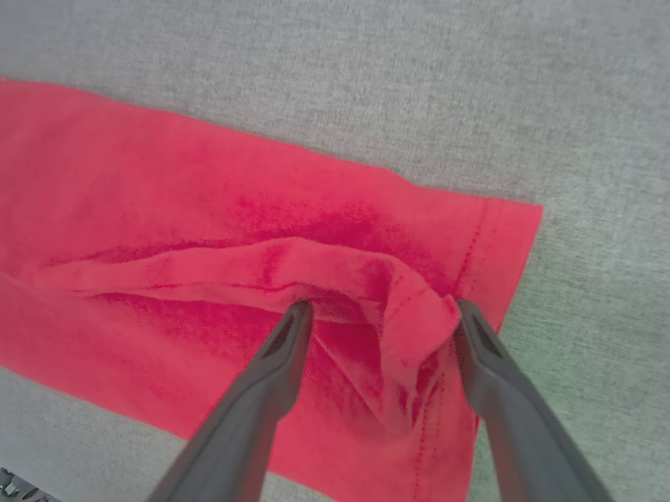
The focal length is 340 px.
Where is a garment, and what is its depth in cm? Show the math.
Location: (137, 227)
Opposite edges: (161, 428), (237, 131)
Size in the image = √((237 - 161)² + (428 - 131)²) = 307 px
Real size ≈ 12.9 cm
Depth = focal length × real size / size in the image = 340 × 12.9 / 307 = 14.3 cm
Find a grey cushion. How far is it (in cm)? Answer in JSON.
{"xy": [617, 110], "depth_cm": 11.9}
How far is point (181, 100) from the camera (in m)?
0.145
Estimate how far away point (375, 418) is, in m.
0.121
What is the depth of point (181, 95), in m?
0.145
